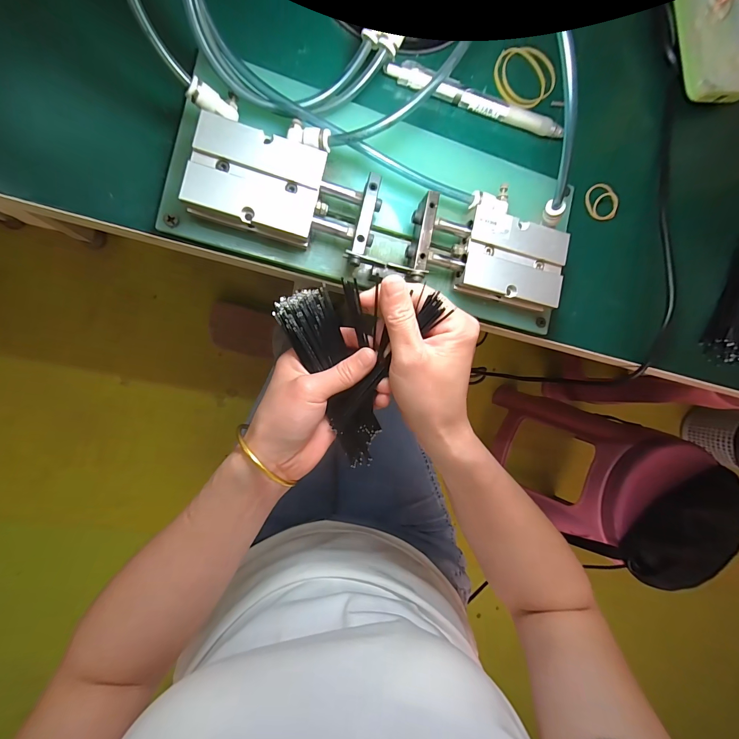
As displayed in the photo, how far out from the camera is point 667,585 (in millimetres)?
587

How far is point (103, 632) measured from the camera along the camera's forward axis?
226 millimetres

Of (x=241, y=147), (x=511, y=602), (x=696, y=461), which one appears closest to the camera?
(x=241, y=147)

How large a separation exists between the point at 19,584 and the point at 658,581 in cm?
149.2

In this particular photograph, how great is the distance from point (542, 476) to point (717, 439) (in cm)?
57.1

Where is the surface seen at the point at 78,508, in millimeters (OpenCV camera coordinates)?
(-792, 378, 908)

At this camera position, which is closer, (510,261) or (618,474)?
(510,261)

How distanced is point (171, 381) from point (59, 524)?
19.32 inches

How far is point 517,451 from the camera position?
1.257 meters

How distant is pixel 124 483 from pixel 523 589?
1049 mm

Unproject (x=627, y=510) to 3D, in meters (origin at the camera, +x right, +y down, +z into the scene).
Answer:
(0.486, 0.265, 0.628)

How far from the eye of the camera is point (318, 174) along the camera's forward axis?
0.204 m

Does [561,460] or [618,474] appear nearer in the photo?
[618,474]

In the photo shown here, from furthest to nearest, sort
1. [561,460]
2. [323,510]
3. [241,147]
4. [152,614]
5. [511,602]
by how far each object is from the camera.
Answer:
1. [561,460]
2. [323,510]
3. [511,602]
4. [152,614]
5. [241,147]

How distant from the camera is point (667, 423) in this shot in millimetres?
1227

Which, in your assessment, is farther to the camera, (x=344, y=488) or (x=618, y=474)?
(x=618, y=474)

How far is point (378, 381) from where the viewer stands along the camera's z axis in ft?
0.739

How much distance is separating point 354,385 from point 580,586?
0.777ft

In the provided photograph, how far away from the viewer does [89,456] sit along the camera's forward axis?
2.903 feet

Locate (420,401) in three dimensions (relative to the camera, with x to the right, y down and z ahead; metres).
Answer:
(0.031, 0.020, 0.206)

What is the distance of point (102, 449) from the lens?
0.891 m

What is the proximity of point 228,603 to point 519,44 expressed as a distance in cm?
54.9

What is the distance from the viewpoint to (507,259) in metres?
0.231
